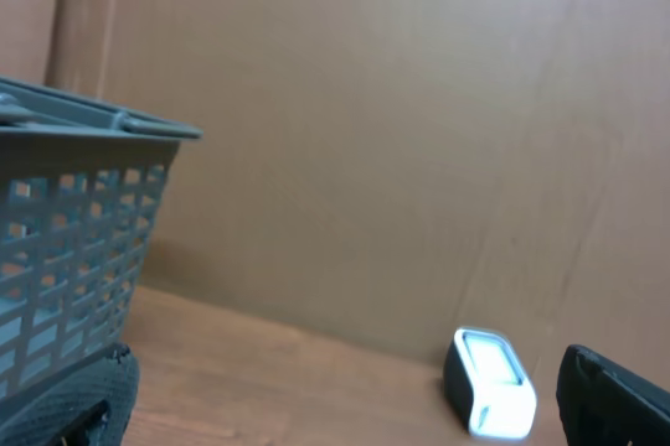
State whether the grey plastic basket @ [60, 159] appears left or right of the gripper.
left

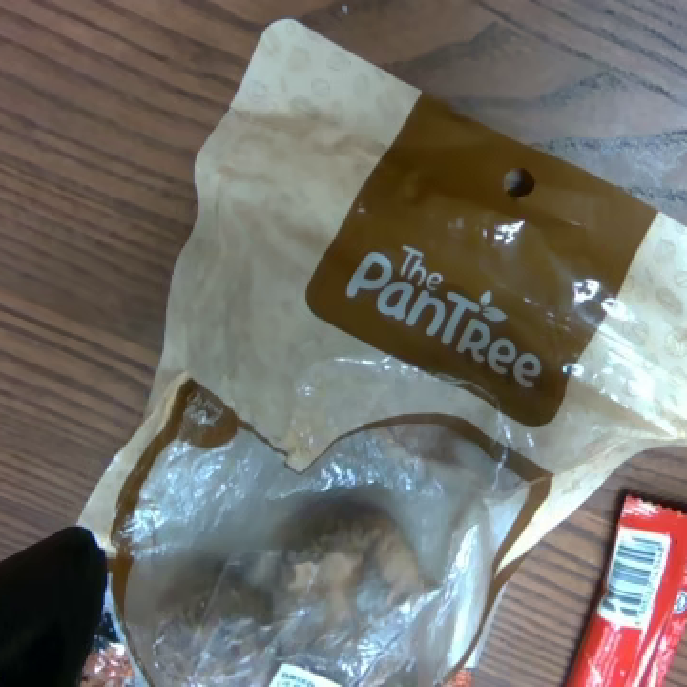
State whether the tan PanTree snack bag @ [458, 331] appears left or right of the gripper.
right

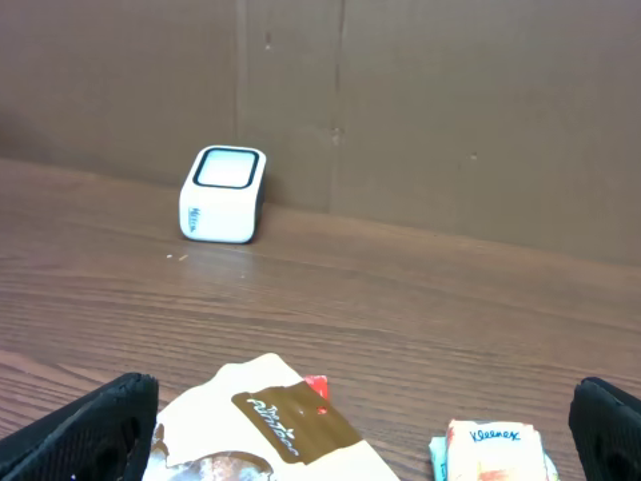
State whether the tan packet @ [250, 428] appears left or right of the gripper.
left

